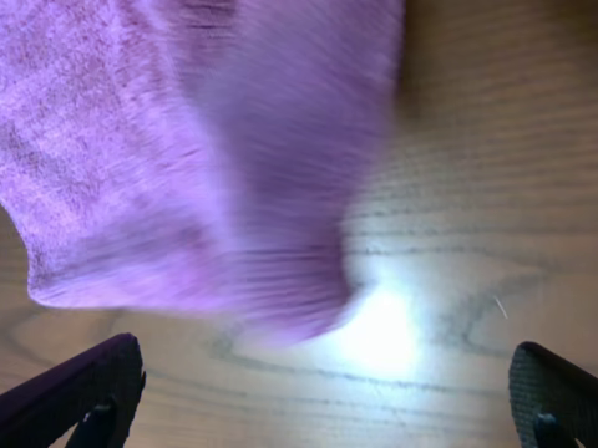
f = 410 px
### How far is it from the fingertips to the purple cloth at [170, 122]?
Around 157 millimeters, I'd say.

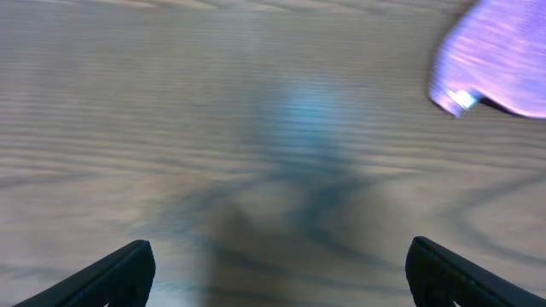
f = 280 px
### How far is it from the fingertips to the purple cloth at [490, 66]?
Around 296 millimeters, I'd say.

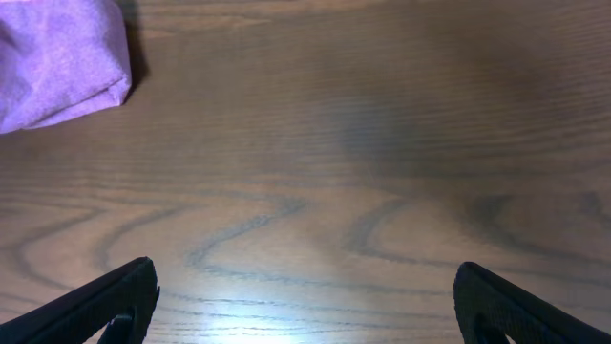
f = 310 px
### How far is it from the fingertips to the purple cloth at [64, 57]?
Around 329 millimeters, I'd say.

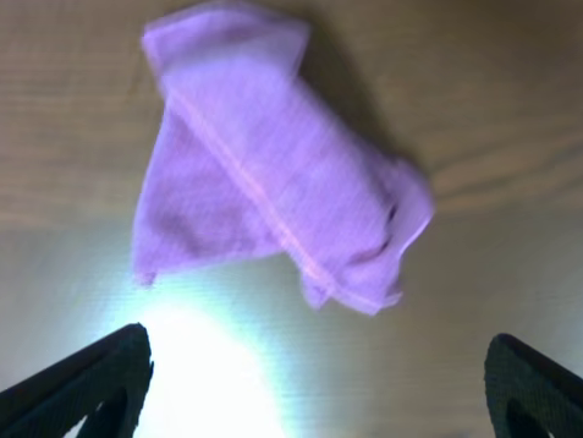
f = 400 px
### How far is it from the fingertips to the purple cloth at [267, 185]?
Around 177 millimeters, I'd say.

